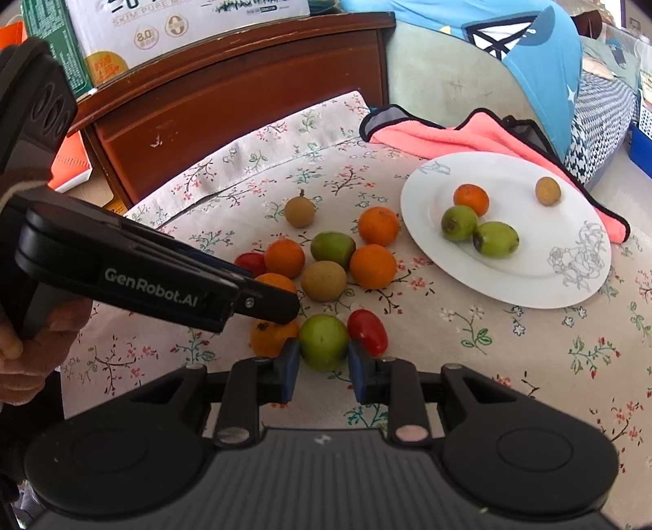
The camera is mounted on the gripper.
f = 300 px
Prompt: As seen in the photo, which lies farther from the camera: the point at (108, 343) or the point at (224, 103)?
Response: the point at (224, 103)

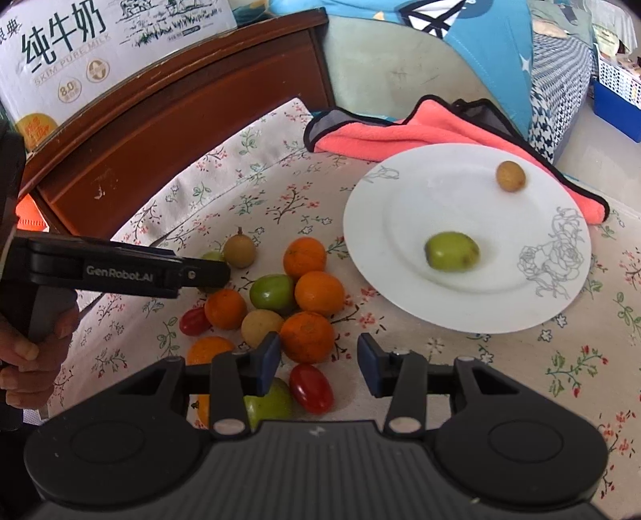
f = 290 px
Prompt: As seen in the photo, which lies farther from the camera: the point at (394, 319) or the point at (130, 145)?
Response: the point at (130, 145)

